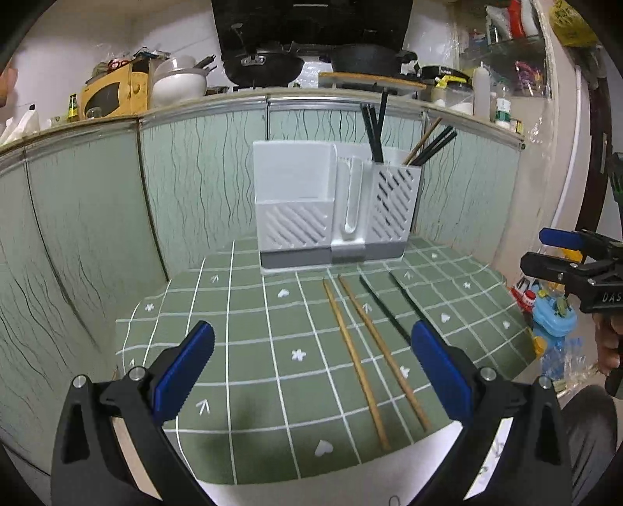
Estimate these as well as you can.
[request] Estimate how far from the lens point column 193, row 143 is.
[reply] Approx. 59.6 cm
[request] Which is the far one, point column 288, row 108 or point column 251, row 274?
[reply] Point column 288, row 108
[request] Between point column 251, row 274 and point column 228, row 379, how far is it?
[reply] Approx. 17.5 cm
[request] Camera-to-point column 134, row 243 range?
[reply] Approx. 63.6 cm
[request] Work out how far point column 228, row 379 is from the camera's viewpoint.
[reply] Approx. 19.7 cm
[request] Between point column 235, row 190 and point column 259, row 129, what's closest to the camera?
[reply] Point column 259, row 129
